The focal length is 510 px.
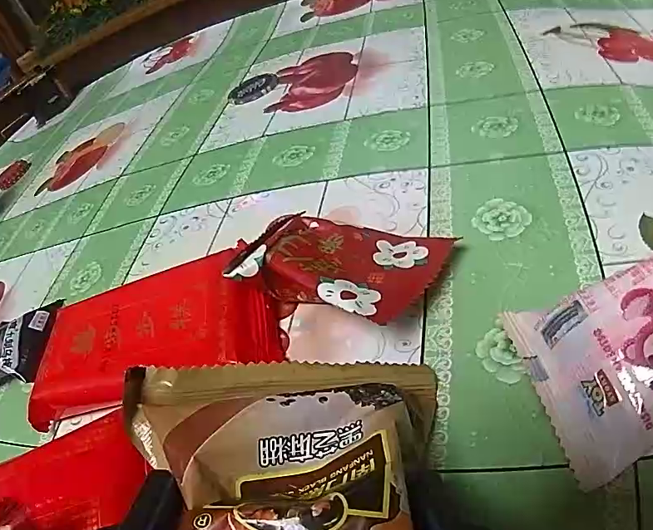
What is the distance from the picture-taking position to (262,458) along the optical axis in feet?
0.312

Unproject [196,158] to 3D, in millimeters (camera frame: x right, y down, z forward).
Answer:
(-78, -67, 302)

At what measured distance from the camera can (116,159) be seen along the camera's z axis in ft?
1.168

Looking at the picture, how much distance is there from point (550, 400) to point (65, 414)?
17.1cm

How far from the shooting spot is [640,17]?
11.41 inches

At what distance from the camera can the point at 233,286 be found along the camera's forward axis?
0.176 m

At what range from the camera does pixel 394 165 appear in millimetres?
230

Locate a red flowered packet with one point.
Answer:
[344,270]

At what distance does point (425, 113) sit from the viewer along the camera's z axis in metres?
0.257

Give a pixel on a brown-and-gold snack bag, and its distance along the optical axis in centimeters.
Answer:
(303, 444), 9.7 centimeters

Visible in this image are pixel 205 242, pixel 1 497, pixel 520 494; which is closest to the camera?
pixel 520 494

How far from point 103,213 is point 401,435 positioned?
25.7cm

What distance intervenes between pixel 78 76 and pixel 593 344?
1.471 meters

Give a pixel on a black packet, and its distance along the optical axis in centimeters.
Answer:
(16, 349), 19.8 centimeters

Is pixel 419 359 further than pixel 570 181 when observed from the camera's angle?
No

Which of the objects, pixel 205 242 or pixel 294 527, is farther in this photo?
pixel 205 242

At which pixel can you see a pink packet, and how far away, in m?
(652, 353), 0.106 m

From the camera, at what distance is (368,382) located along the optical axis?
0.110 metres

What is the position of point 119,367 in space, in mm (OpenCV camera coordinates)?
(-73, 35, 168)

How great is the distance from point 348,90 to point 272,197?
0.351 feet

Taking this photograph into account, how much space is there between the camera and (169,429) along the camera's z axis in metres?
0.100
